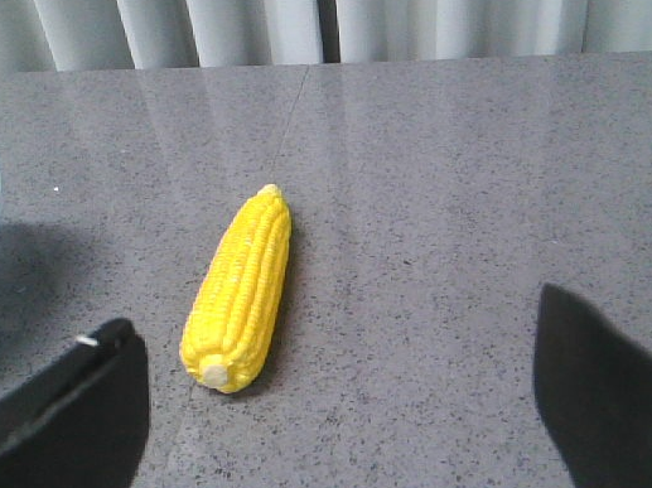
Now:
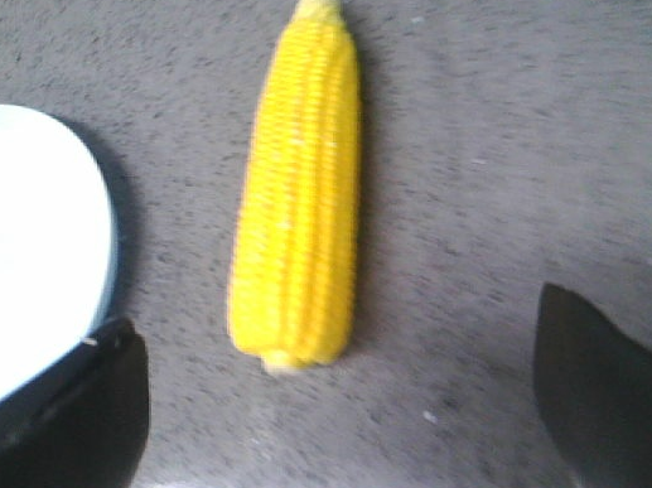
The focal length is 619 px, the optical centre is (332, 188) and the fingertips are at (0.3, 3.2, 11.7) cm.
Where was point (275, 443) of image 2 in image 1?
[194, 452]
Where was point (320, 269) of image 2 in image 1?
[253, 308]
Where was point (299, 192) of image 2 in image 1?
[245, 267]
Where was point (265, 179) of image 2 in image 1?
[223, 261]
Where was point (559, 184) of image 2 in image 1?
[415, 298]
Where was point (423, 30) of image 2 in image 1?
[335, 220]
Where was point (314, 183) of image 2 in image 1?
[257, 264]
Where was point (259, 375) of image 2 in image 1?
[190, 409]
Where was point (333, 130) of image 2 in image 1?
[273, 244]
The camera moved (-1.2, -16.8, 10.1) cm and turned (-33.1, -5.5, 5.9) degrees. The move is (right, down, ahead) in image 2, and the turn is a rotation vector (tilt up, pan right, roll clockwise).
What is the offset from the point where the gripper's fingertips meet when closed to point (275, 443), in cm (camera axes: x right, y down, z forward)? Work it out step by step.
Same point in image 1: (194, 452)
Lens distortion: small
With the camera's turn undone = (194, 452) rotated by (33.1, 5.5, -5.9) degrees = (272, 87)
Parallax in y = 87 − 443 = -356 px
Pixels from centre = 87 − 188 = -101 px
Depth = (focal length × move down − pixels from centre × move ahead) ÷ parallax = (619 × (-16.8) − (-101) × 10.1) ÷ (-356) = (-10399.2 − (-1020.1)) ÷ (-356) = -9379.1 ÷ (-356) = 26.3 cm
Right of the camera = (x − centre x) × depth ÷ focal length = (275 − 332) × 26.3 ÷ 619 = -2.4 cm
Down from the camera = (y − centre y) × depth ÷ focal length = (443 − 188) × 26.3 ÷ 619 = 10.8 cm
Offset = (right, down, depth) − fingertips = (-2.4, 10.8, 26.3) − (0.3, 3.2, 11.7) = (-2.7, 7.6, 14.6) cm
Would the fingertips close on that exact spot? no
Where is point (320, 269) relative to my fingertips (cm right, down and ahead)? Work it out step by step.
Same point in image 1: (253, 308)
Lens distortion: small
With the camera's turn undone = (253, 308) rotated by (33.1, 5.5, -5.9) degrees = (305, -58)
Parallax in y = -58 − 269 = -327 px
Pixels from centre = -58 − 188 = -246 px
Depth = (focal length × move down − pixels from centre × move ahead) ÷ parallax = (619 × (-16.8) − (-246) × 10.1) ÷ (-327) = (-10399.2 − (-2484.6)) ÷ (-327) = -7914.6 ÷ (-327) = 24.2 cm
Right of the camera = (x − centre x) × depth ÷ focal length = (320 − 332) × 24.2 ÷ 619 = -0.5 cm
Down from the camera = (y − centre y) × depth ÷ focal length = (269 − 188) × 24.2 ÷ 619 = 3.2 cm
Offset = (right, down, depth) − fingertips = (-0.5, 3.2, 24.2) − (0.3, 3.2, 11.7) = (-0.8, 0.0, 12.5) cm
Would the fingertips close on that exact spot? no
